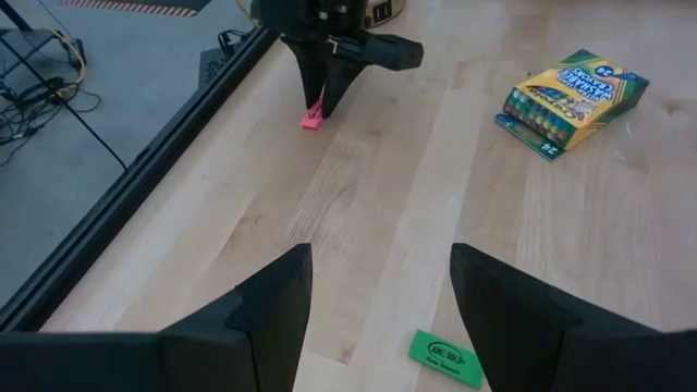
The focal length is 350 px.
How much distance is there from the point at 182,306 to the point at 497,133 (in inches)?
12.73

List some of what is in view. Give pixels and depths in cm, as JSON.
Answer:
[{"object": "crayon box", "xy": [574, 100], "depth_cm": 32.0}, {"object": "pink eraser", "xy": [313, 118], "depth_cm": 38.5}, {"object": "green eraser", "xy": [447, 359], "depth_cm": 23.0}]

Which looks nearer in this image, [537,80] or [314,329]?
[314,329]

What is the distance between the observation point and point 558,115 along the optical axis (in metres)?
0.307

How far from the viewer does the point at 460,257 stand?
0.324 feet

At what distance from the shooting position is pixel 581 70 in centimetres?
34.2

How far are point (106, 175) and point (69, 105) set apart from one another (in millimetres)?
721

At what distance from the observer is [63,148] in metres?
1.797

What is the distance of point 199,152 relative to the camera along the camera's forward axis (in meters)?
0.386

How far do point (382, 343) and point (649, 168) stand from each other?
0.270 meters

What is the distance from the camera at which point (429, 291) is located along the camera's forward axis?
264 mm

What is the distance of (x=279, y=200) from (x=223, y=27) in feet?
7.699

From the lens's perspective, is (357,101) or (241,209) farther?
(357,101)

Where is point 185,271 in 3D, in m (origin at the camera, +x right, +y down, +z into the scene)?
(-0.143, 0.063, 0.303)

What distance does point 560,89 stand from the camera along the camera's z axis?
0.331 meters

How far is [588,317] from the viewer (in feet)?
0.202

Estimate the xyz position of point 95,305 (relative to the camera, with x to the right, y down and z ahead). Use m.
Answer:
(-0.217, 0.090, 0.297)

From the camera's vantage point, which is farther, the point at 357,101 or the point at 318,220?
the point at 357,101
